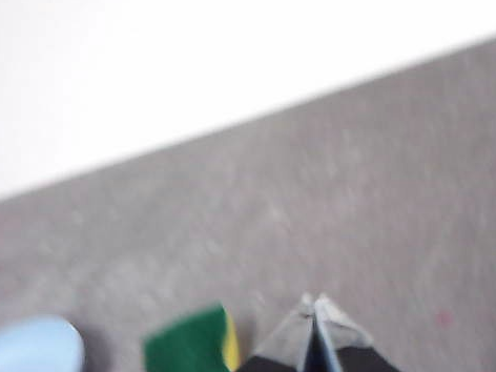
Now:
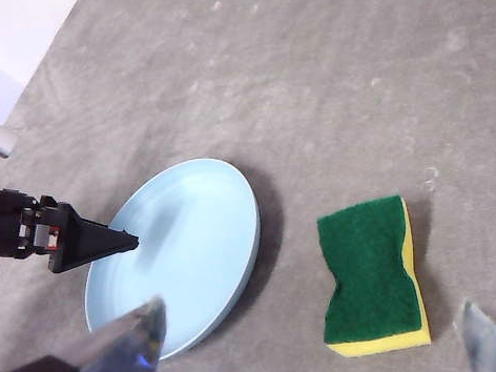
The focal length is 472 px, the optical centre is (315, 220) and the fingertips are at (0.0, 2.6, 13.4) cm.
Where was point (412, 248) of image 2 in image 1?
[235, 349]
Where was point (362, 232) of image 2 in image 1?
[186, 341]
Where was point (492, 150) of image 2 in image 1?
[305, 276]
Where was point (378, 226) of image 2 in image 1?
[201, 332]
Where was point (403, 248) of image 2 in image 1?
[222, 345]
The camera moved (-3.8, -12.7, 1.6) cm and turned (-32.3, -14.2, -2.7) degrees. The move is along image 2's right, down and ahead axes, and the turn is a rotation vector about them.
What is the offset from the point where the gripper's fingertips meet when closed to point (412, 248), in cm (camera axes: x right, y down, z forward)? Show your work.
Match in image 1: (235, 349)
Lens distortion: small
With the camera's turn undone = (235, 349) rotated by (32.3, 14.2, 2.7) degrees = (356, 73)
Disparity in y = 73 − 248 = -175 px
Pixels from centre = 73 − 220 = -147 px
Depth = (focal length × move down − pixels from centre × move ahead) ÷ disparity = (472 × (-12.7) − (-147) × 1.6) ÷ (-175) = (-5994.4 − (-235.2)) ÷ (-175) = -5759.2 ÷ (-175) = 32.9 cm
Right of the camera = (x − centre x) × depth ÷ focal length = (412 − 315) × 32.9 ÷ 472 = 6.8 cm
Down from the camera = (y − centre y) × depth ÷ focal length = (248 − 220) × 32.9 ÷ 472 = 2.0 cm
From the fingertips = (right, down, depth) − fingertips = (6.8, 2.0, 32.9) − (0.0, 2.6, 13.4) = (6.8, -0.6, 19.5) cm
Would closing now pinch that exact spot? no
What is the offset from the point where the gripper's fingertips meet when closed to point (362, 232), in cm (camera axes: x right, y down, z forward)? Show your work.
Match in image 1: (186, 341)
Lens distortion: small
With the camera's turn undone = (186, 341) rotated by (32.3, 14.2, 2.7) degrees = (309, 63)
Disparity in y = 63 − 232 = -169 px
Pixels from centre = 63 − 220 = -157 px
Depth = (focal length × move down − pixels from centre × move ahead) ÷ disparity = (472 × (-12.7) − (-157) × 1.6) ÷ (-169) = (-5994.4 − (-251.2)) ÷ (-169) = -5743.2 ÷ (-169) = 34.0 cm
Right of the camera = (x − centre x) × depth ÷ focal length = (362 − 315) × 34.0 ÷ 472 = 3.4 cm
Down from the camera = (y − centre y) × depth ÷ focal length = (232 − 220) × 34.0 ÷ 472 = 0.9 cm
From the fingertips = (right, down, depth) − fingertips = (3.4, 0.9, 34.0) − (0.0, 2.6, 13.4) = (3.4, -1.7, 20.6) cm
Would closing now pinch that exact spot? no
